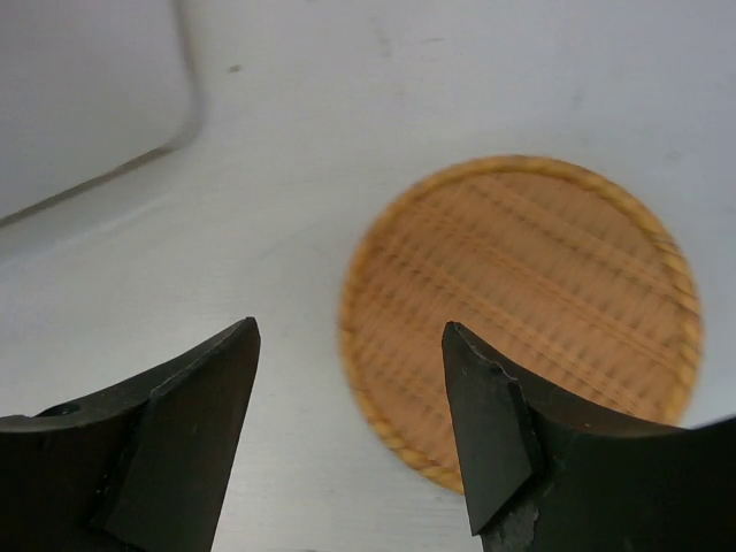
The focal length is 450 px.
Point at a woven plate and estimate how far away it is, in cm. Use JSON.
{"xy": [523, 323], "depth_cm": 23.8}
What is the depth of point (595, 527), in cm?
5.7
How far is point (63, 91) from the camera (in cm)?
22.8
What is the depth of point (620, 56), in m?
0.253
